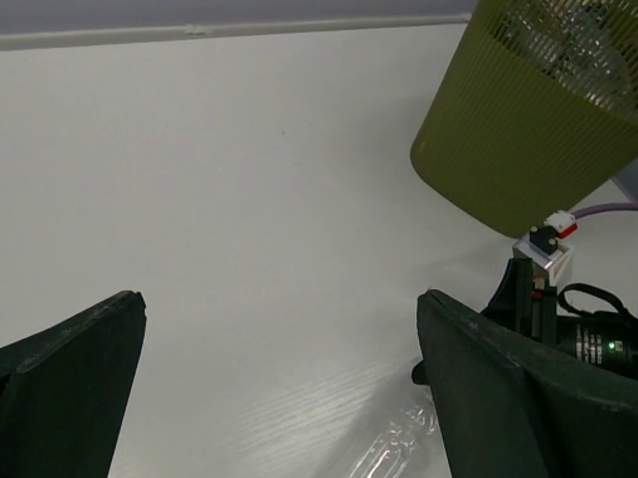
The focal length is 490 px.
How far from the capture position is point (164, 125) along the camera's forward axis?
1.840 ft

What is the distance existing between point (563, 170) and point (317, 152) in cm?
26.8

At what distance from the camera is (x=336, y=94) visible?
2.210ft

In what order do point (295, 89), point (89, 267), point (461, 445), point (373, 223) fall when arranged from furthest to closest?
point (295, 89), point (373, 223), point (89, 267), point (461, 445)

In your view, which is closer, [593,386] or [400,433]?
[593,386]

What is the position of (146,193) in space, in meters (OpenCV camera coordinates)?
(-0.177, -0.047, 0.500)

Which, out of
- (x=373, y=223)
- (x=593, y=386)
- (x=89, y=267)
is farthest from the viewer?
(x=373, y=223)

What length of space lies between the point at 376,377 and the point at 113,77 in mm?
460

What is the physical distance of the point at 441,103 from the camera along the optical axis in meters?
0.56

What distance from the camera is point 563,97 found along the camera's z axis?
0.45m

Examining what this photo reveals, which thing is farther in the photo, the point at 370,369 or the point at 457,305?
the point at 370,369

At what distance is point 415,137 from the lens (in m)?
0.67

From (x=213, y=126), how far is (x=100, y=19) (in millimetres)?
222

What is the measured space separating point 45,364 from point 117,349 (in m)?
0.04

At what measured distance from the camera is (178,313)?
0.44 meters

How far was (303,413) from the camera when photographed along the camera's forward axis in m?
0.42

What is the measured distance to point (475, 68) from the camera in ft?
1.62

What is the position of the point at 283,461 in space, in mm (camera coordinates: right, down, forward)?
(-28, 178, 390)

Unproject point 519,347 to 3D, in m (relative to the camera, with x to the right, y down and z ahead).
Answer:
(0.039, 0.021, 0.098)

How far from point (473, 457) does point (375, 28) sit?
0.80 m

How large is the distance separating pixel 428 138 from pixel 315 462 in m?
0.38

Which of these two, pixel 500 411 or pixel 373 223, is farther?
pixel 373 223

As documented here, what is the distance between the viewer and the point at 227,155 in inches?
22.00
